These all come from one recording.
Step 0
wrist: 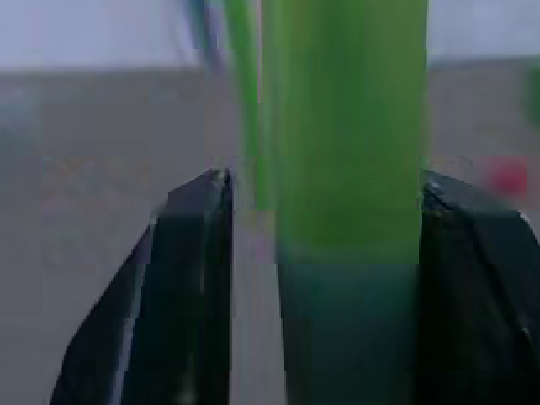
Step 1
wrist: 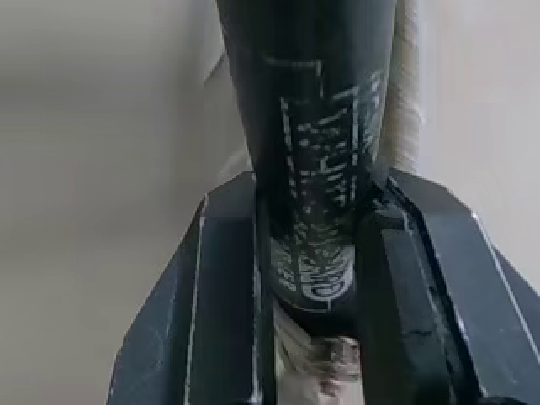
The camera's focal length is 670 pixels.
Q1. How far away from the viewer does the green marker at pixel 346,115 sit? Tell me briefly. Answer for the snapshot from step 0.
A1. Estimated at 2.8 inches.

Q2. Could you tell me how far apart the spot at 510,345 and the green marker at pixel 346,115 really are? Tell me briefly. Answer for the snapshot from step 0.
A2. Just about 1.1 inches.

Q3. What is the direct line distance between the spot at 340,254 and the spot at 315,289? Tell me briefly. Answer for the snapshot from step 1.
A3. Around 0.4 inches.

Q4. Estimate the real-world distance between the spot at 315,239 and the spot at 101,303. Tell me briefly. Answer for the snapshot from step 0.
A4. Close to 1.0 inches.

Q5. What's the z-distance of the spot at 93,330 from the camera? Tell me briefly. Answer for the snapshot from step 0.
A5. About 2.6 inches from the camera.

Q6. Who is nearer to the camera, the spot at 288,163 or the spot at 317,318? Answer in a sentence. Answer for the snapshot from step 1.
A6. It looks like the spot at 288,163 is nearer.

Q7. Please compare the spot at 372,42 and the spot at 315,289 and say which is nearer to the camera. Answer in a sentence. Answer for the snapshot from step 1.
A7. The nearer one is the spot at 372,42.

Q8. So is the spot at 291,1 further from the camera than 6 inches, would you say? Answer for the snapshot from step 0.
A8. nope

